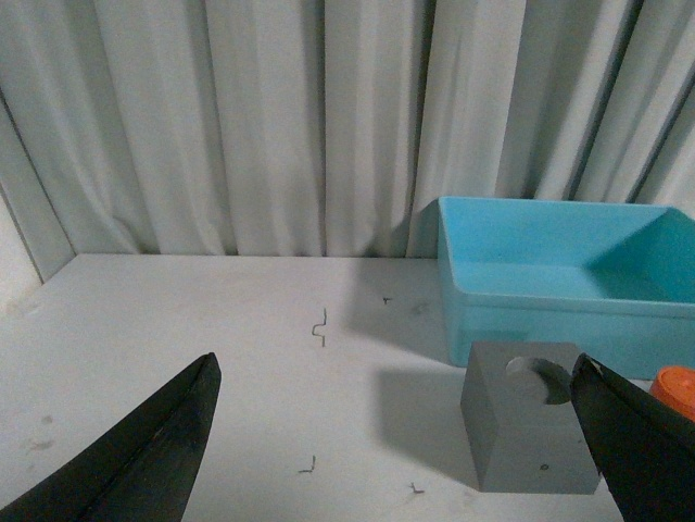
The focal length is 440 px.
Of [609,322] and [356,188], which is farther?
[356,188]

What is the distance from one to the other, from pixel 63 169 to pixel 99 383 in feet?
1.005

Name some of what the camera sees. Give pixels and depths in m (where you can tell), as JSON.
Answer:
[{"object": "box", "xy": [542, 291]}, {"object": "round-recess cube", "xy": [526, 418], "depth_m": 0.306}, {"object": "cylinder", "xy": [674, 389], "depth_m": 0.328}]

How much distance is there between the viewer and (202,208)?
613 millimetres

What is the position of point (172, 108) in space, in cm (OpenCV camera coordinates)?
(-21.5, -19.5, 52.8)

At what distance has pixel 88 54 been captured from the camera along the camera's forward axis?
1.667 feet

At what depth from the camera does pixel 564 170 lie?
57.6 centimetres

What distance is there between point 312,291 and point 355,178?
0.529 feet

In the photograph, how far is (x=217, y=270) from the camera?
0.626 meters

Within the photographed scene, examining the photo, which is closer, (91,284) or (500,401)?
(500,401)

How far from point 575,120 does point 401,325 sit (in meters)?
0.337

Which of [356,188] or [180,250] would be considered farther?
[180,250]

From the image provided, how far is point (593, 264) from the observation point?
620 mm

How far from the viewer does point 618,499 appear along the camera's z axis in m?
0.086

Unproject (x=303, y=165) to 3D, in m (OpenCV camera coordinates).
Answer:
(-0.058, -0.135, 0.579)

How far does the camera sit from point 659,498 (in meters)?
0.076

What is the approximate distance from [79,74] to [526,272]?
0.634m

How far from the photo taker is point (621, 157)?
1.832ft
